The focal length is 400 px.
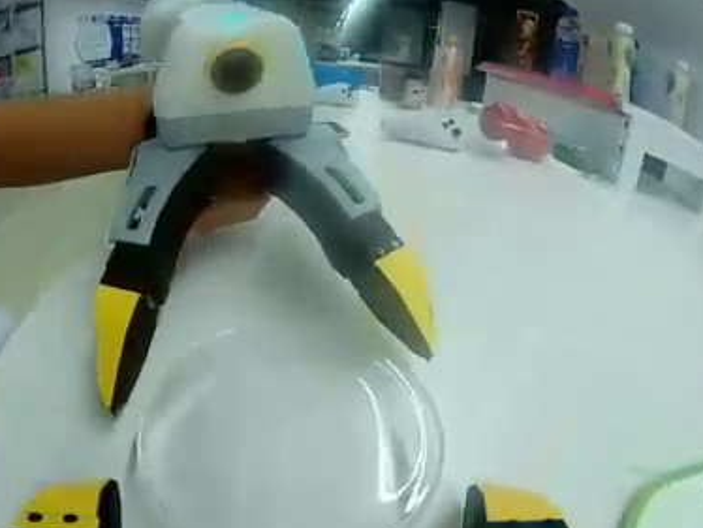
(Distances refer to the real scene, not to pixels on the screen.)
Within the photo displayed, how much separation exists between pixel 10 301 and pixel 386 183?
181.2 centimetres

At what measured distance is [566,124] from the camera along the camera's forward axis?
759 millimetres

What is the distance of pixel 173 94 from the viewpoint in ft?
0.49

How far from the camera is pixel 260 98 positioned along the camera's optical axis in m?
0.17

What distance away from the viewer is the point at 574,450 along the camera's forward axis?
0.454 ft

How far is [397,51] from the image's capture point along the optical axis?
5.59m

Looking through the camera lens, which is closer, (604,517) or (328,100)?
(604,517)

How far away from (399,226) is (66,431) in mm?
257

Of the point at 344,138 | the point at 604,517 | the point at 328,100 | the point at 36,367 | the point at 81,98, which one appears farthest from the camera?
the point at 328,100

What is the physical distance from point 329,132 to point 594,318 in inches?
8.02

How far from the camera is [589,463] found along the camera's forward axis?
0.433ft

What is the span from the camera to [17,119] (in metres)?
0.21

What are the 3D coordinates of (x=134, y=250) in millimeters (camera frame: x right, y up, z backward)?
(-88, 7, -145)

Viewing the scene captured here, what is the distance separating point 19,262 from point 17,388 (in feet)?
7.04

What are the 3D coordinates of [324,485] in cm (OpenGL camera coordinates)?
(-0.7, -7.4, -11.8)

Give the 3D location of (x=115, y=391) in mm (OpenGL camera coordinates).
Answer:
(-84, -45, -119)

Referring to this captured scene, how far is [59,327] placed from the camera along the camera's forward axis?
161mm

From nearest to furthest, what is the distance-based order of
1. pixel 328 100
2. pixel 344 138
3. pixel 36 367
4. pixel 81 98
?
pixel 36 367, pixel 81 98, pixel 344 138, pixel 328 100

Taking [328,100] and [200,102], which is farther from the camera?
[328,100]

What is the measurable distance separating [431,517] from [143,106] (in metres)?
0.29

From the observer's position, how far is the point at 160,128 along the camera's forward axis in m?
0.16

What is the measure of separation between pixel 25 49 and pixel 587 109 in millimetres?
4862

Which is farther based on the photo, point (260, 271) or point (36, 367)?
point (260, 271)
